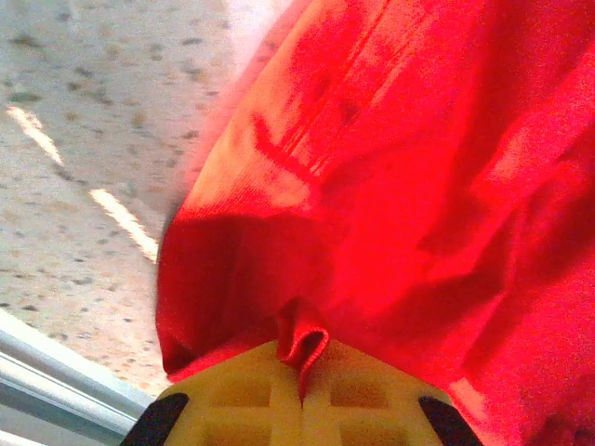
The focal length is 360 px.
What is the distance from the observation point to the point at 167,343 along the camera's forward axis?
0.122 meters

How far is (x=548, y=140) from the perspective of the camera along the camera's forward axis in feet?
0.370

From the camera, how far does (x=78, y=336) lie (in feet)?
0.382

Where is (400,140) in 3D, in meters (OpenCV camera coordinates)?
(0.030, -0.024, 0.106)

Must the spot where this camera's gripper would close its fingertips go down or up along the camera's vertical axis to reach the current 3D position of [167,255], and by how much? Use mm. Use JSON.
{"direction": "up", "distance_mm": 24}

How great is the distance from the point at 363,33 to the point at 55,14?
6.7cm

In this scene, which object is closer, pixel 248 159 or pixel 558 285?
pixel 248 159

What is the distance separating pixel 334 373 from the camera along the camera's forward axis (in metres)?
0.070

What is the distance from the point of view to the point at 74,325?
0.114 m

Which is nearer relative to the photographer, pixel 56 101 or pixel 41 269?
pixel 56 101

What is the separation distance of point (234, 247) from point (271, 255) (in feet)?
0.038

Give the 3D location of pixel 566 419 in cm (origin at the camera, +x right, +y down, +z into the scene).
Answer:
(16.2, 11.8, 21.6)

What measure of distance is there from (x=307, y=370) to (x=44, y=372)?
12.7 centimetres

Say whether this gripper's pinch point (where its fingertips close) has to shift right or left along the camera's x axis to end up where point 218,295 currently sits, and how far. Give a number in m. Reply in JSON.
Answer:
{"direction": "left", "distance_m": 0.027}

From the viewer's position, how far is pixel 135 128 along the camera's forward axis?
8.7 cm

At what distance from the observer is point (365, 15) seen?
8.8 cm

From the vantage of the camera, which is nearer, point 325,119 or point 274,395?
point 274,395

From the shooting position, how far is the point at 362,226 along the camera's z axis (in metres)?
0.118

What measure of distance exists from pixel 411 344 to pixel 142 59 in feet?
0.439

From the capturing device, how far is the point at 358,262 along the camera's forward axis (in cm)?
12.5

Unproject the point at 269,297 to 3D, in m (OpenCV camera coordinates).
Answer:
(-0.009, 0.025, 0.119)

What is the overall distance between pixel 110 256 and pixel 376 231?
0.270 ft

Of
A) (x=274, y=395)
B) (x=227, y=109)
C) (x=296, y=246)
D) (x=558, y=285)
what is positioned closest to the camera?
(x=274, y=395)

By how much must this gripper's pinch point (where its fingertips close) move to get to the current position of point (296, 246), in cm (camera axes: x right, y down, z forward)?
(-0.2, -2.7, 2.1)

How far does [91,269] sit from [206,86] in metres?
0.063

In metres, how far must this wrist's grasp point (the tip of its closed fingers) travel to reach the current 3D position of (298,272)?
0.031

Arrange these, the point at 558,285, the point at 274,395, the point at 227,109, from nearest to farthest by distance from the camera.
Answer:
the point at 274,395 < the point at 227,109 < the point at 558,285
